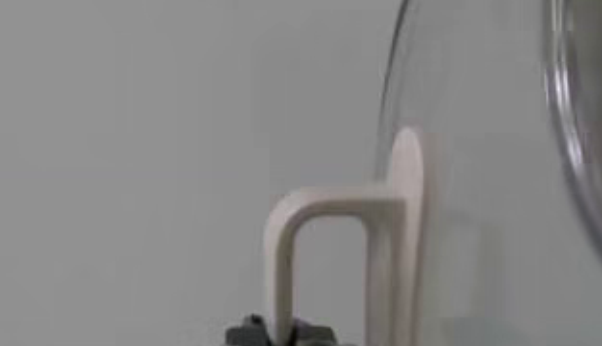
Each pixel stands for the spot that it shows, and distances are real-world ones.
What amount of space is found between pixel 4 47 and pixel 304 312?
0.357 metres

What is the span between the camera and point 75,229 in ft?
1.845

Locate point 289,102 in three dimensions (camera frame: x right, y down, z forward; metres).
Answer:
(-0.011, -0.060, 0.545)

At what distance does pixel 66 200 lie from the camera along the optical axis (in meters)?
0.558

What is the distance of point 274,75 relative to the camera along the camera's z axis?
0.541m

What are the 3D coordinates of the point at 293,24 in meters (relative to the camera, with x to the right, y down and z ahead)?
(-0.008, -0.125, 0.534)

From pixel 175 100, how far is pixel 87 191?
116 millimetres

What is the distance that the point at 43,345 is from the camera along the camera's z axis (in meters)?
0.580

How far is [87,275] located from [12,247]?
7.5 centimetres

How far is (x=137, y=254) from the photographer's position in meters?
0.567

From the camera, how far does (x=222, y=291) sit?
1.877 ft

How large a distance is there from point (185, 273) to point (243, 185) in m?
0.098

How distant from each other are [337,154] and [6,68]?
0.301m

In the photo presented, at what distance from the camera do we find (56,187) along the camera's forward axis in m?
0.555

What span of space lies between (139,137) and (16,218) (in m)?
0.140

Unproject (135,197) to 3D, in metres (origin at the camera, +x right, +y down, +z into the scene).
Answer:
(-0.150, 0.022, 0.558)

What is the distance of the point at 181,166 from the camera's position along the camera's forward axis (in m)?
0.553

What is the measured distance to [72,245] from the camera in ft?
1.851
